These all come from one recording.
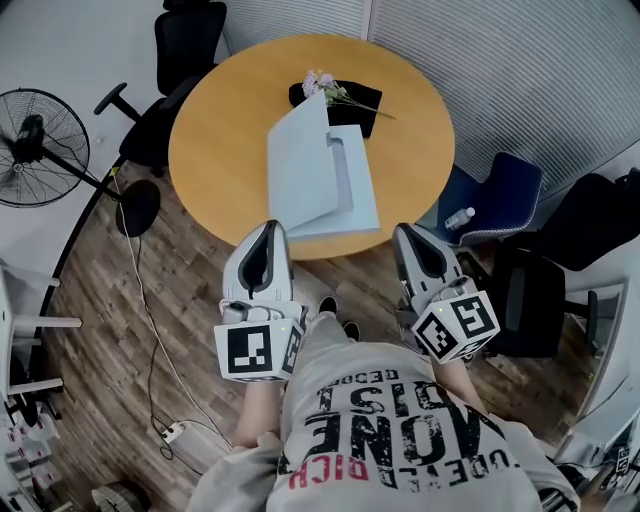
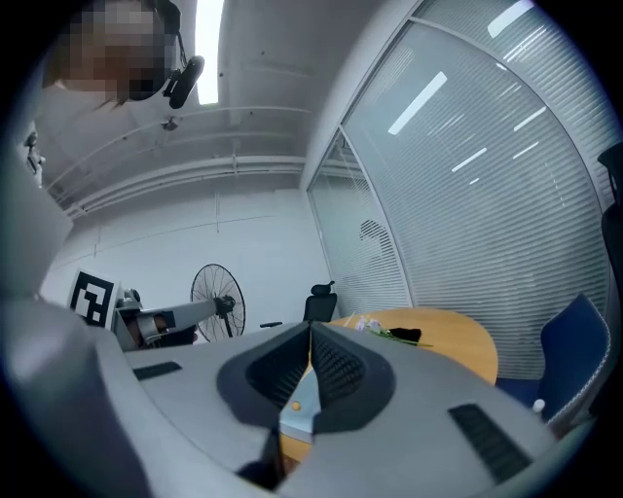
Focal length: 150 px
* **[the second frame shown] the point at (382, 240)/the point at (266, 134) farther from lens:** the point at (266, 134)
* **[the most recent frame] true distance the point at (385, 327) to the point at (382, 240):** 2.0 ft
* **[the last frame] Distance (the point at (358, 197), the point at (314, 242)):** 3.5 ft
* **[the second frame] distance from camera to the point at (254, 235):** 6.4 ft
